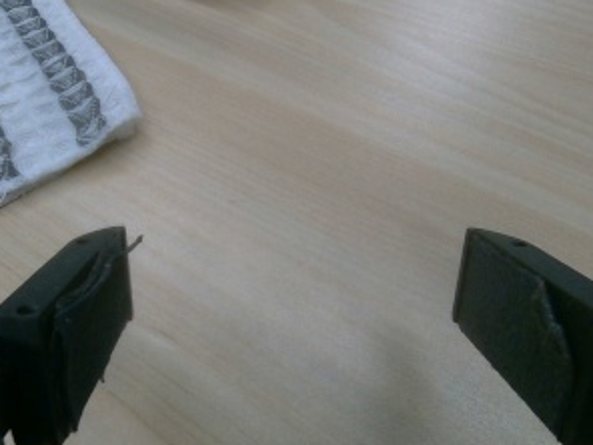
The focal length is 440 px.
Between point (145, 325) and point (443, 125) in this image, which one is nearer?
point (145, 325)

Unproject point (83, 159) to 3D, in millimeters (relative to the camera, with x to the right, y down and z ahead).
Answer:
(-76, -23, 148)

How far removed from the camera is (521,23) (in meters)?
0.189

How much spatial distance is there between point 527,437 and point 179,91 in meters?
0.154

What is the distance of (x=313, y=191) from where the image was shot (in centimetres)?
14.4

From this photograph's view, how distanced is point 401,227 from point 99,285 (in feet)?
0.311

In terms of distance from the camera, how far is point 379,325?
0.123 m

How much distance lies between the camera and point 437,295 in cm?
12.9

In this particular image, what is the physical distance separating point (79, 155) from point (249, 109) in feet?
0.208

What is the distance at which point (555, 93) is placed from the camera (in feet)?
0.556

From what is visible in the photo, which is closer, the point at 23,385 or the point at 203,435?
the point at 23,385

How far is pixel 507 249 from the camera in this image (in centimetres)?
8.6

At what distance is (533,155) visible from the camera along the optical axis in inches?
6.08

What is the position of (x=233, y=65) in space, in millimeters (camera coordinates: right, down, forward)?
(-26, -63, 173)

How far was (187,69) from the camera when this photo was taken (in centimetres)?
17.2

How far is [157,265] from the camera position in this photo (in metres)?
0.129

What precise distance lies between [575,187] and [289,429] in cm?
11.7

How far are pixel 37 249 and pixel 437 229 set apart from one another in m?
0.126

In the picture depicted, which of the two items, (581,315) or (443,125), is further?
(443,125)

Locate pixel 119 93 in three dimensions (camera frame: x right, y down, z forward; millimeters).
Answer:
(-67, -49, 158)

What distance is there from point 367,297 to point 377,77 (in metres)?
0.090

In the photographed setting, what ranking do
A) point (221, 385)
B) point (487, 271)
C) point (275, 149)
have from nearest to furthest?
point (487, 271)
point (221, 385)
point (275, 149)

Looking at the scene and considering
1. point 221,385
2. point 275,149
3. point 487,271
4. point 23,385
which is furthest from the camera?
point 275,149
